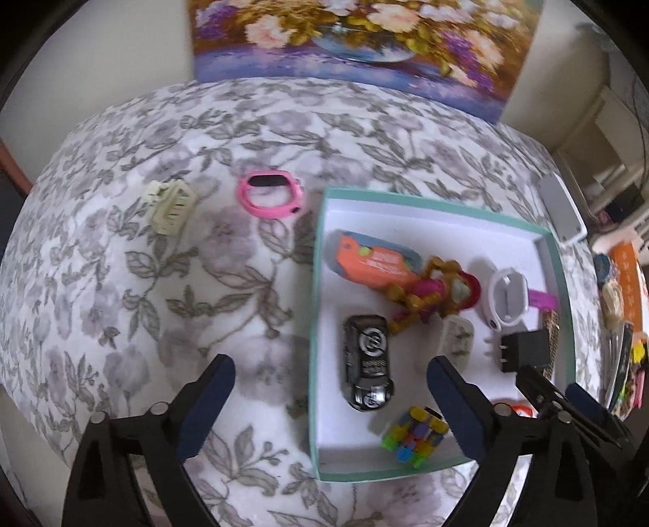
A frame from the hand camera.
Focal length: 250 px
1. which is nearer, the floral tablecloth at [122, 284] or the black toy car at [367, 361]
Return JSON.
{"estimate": "black toy car"}
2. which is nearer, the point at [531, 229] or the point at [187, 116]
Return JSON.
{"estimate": "point at [531, 229]"}
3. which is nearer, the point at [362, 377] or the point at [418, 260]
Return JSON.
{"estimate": "point at [362, 377]"}
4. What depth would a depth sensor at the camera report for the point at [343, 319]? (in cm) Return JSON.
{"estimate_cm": 19.6}
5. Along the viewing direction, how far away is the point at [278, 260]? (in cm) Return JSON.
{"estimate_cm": 21.1}
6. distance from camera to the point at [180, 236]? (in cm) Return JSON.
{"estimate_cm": 21.2}
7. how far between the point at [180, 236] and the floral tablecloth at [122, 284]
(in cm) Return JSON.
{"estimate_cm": 8.3}
